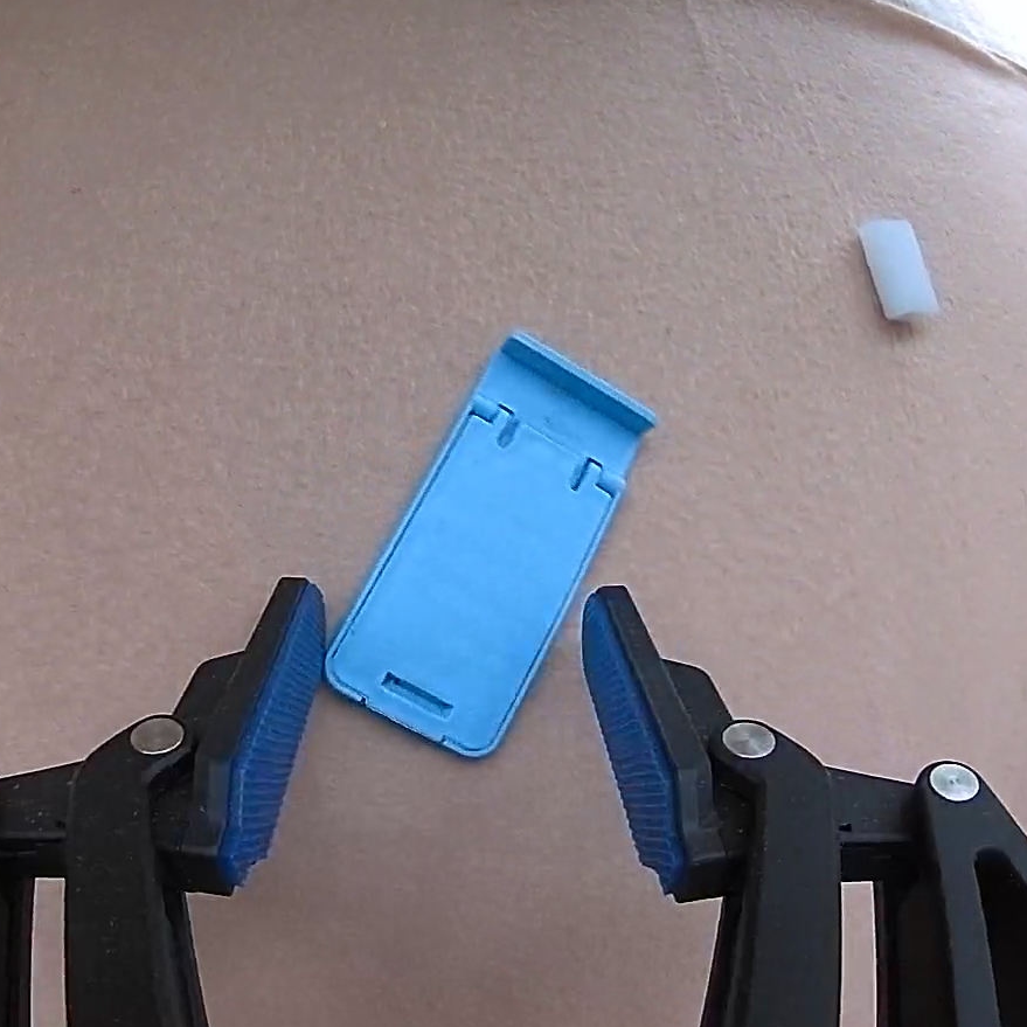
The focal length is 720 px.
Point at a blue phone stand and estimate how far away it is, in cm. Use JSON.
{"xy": [492, 548], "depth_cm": 13.3}
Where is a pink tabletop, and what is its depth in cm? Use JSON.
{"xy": [101, 268], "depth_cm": 13.4}
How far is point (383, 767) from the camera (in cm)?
11.9
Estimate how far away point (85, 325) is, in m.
0.13
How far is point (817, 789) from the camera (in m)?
0.07
